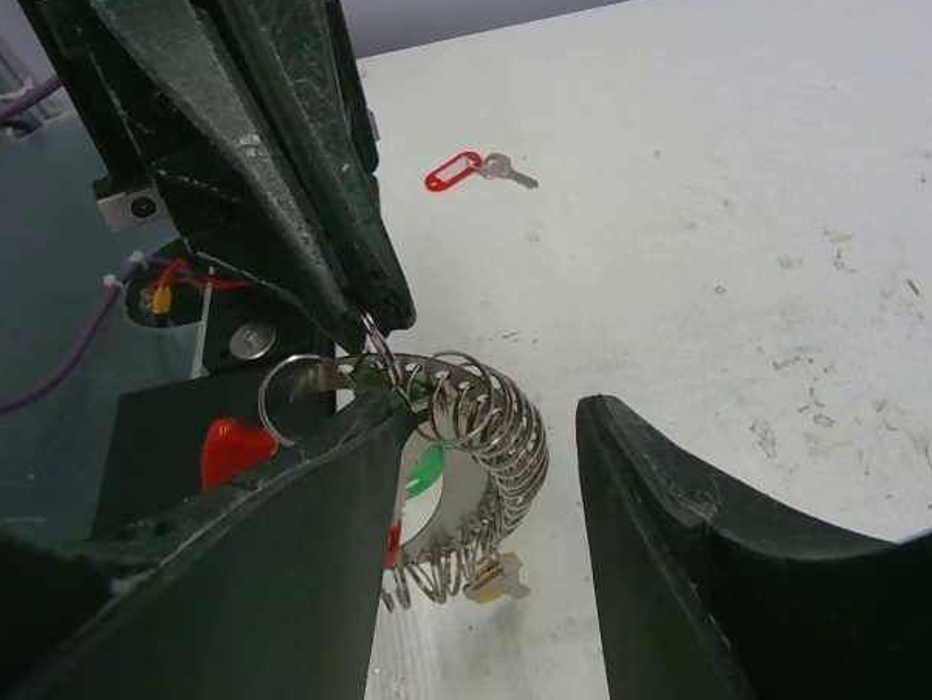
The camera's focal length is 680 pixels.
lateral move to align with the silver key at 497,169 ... 0.002 metres to the right
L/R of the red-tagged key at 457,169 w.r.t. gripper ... Left
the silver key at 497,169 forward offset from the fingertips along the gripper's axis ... 0.335 metres
